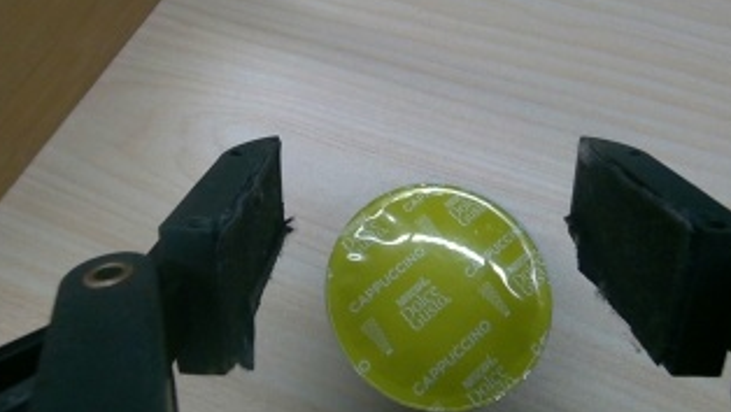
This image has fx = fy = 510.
The yellow cappuccino capsule at (436,280) — depth in millimeters? No need to be exact. Format: JSON Answer: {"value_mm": 117}
Tell me how wide the yellow cappuccino capsule at (436,280) is. Answer in millimeters. No need to be exact. Format: JSON Answer: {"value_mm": 52}
